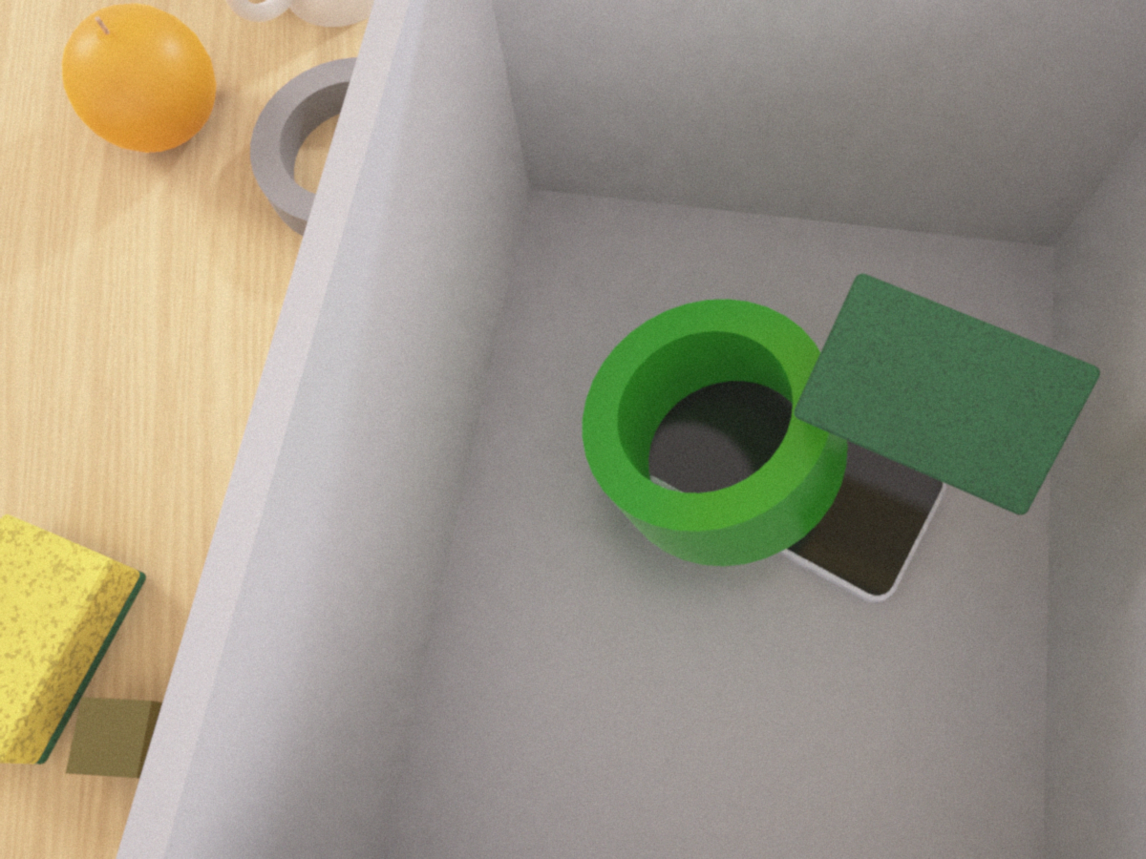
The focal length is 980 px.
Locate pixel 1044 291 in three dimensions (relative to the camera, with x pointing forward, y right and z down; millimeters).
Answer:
(500, 239, -70)

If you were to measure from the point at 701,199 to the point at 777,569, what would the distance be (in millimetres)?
200

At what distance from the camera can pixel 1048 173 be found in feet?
1.491

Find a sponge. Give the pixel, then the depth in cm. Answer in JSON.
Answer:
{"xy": [945, 393], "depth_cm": 35.5}

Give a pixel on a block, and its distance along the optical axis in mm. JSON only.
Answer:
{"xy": [113, 737], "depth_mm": 429}

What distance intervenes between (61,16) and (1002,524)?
0.621 m

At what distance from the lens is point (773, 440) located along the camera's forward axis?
0.475m

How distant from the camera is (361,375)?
32.1 cm

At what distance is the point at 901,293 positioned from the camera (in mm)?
355

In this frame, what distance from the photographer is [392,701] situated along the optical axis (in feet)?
1.356

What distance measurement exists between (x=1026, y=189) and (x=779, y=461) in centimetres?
19.8

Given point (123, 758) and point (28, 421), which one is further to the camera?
point (28, 421)

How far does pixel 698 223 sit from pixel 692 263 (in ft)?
0.080

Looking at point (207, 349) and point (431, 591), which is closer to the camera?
point (431, 591)

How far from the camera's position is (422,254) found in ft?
1.205

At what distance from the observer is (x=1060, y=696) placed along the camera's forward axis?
419 millimetres

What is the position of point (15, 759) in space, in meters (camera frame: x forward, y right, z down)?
(0.436, -0.247, 0.146)

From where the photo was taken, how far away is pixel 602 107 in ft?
1.529

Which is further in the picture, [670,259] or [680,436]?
[670,259]
